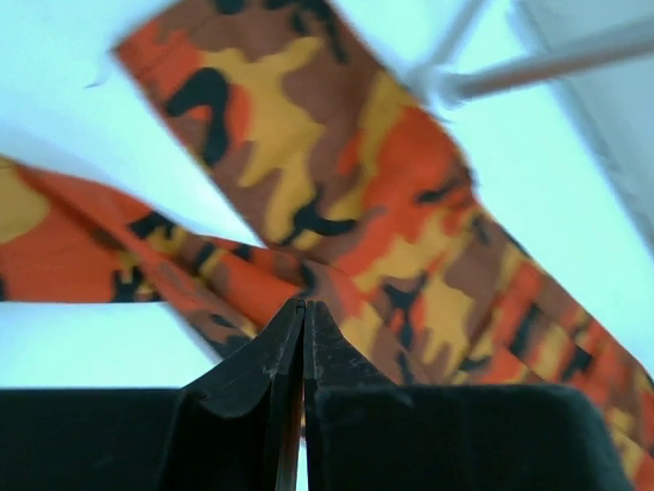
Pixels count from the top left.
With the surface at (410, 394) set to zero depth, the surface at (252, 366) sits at 5.6 centimeters.
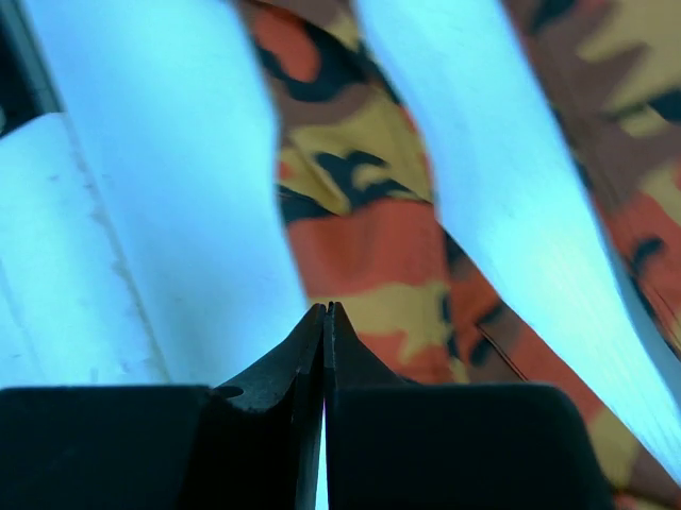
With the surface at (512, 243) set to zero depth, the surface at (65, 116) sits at 5.2 centimeters.
